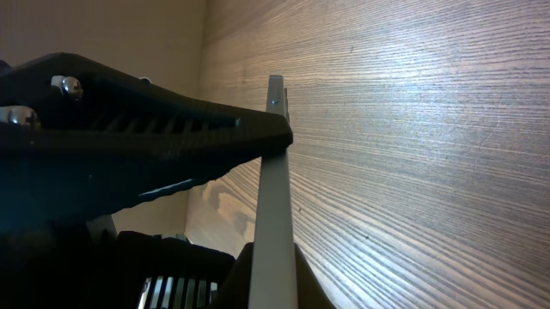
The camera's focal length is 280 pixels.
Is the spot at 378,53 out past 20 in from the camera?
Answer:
no
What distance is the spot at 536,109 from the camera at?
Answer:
7.0 in
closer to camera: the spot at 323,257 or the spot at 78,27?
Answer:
the spot at 323,257
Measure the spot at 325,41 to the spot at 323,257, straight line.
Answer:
10.3 in
